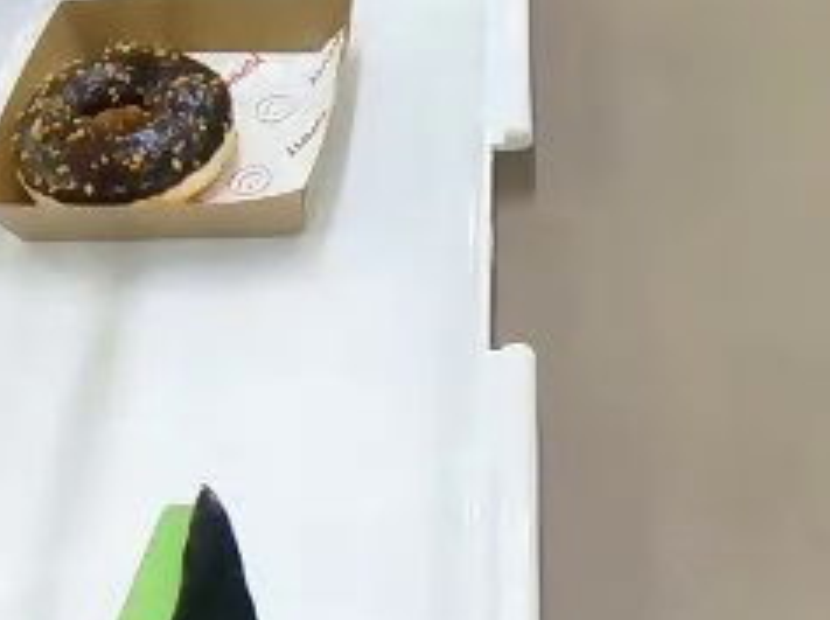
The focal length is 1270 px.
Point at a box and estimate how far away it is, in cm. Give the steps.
Location: (285, 33)
Endpoints: (3, 117), (335, 110)
Size in pixels = sqrt((335 - 3)^2 + (117 - 110)^2) = 332 px
Actual size ≈ 14.5 cm
Distance = focal length * actual size / size in pixels = 1270 * 14.5 / 332 = 55.5 cm
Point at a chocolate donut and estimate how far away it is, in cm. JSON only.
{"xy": [131, 124], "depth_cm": 50.7}
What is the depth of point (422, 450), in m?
0.407
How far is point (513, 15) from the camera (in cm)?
54.1
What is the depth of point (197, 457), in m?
0.412
